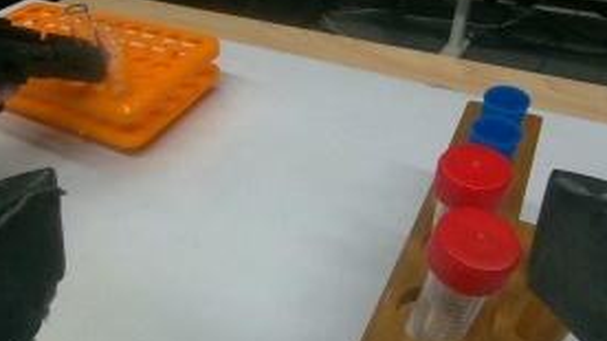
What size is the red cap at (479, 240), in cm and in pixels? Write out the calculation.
True size: about 2.2 cm
Endpoints: (446, 285), (498, 216)
Size in pixels = sqrt((498 - 446)^2 + (285 - 216)^2) = 86 px
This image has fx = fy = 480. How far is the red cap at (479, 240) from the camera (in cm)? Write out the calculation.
Distance from the camera = focal length * true size / size in pixels = 480 * 2.2 / 86 = 12.3 cm
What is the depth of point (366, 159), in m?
0.347
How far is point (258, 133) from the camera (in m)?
0.380
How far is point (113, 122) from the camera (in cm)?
34.6
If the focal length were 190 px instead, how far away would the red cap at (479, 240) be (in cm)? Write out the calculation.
Distance from the camera = focal length * true size / size in pixels = 190 * 2.2 / 86 = 4.9 cm
